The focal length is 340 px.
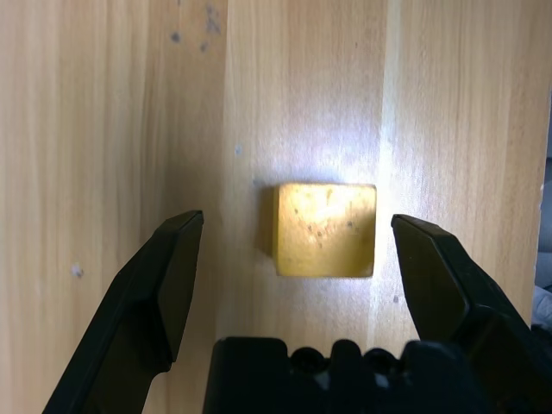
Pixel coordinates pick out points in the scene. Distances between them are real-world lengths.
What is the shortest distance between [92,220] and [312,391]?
15.2cm

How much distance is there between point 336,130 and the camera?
0.172 metres

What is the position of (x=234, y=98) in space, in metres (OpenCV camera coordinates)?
(-0.021, -0.055, 0.170)

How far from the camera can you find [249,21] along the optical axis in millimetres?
170

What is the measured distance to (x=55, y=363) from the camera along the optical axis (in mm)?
171

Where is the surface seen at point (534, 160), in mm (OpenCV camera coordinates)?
(135, -25, 176)

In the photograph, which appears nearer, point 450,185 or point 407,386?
point 407,386

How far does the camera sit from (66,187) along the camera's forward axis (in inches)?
6.62

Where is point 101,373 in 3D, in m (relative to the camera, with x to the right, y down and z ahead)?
(-0.032, 0.030, 0.063)

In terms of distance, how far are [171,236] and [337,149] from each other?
10.4cm

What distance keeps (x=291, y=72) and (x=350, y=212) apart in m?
0.083

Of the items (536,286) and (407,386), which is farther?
(536,286)

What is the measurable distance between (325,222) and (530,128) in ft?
0.427

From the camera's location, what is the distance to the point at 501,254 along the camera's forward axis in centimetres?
17.7

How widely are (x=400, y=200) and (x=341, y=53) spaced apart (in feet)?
0.263

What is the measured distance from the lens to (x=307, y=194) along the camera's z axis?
5.17 inches

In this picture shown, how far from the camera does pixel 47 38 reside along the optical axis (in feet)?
0.542

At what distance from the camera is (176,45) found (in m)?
0.168

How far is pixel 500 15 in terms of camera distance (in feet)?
0.571
